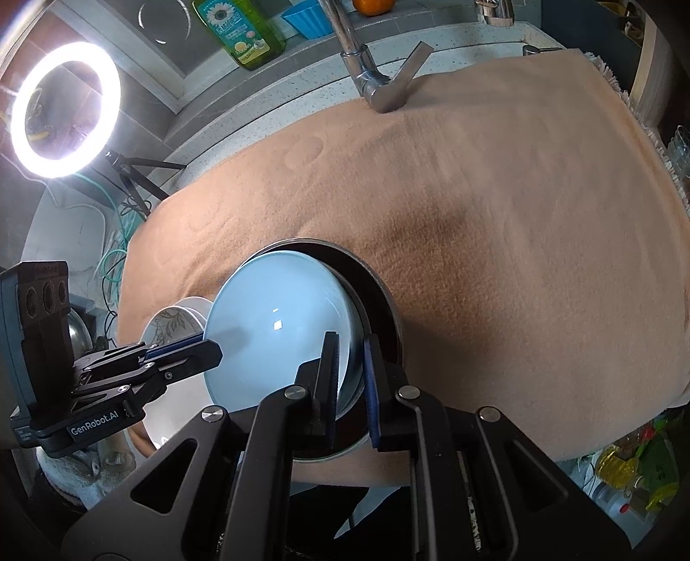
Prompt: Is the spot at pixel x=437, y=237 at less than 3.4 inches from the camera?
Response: Nope

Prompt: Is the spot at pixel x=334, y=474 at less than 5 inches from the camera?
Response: Nope

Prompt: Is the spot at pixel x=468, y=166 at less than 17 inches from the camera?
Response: Yep

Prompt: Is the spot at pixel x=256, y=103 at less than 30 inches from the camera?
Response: Yep

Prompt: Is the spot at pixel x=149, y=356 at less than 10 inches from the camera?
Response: Yep

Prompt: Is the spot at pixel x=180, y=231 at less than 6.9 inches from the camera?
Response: Nope

